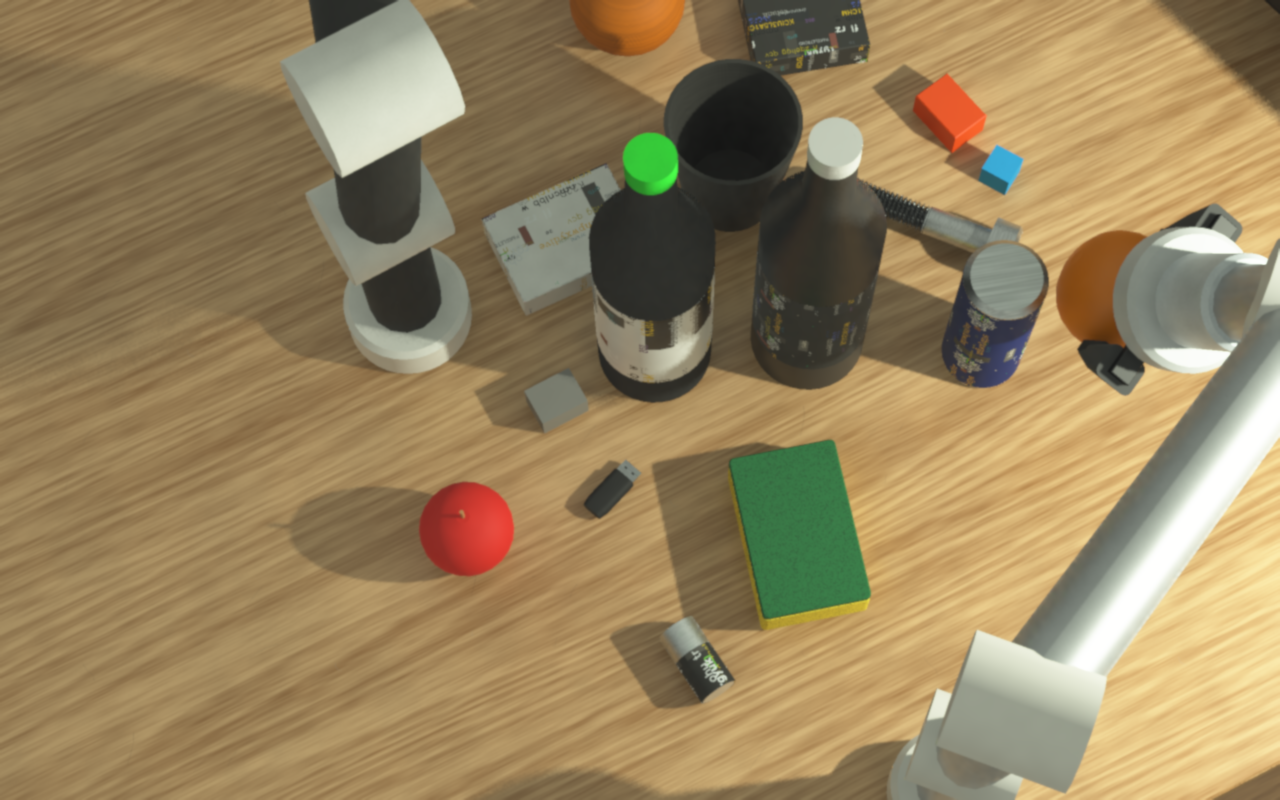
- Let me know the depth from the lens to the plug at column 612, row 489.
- 1.54 metres
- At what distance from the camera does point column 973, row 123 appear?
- 1.61 metres
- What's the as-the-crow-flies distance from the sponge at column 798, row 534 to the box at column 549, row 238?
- 0.27 metres
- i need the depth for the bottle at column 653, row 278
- 1.38 metres
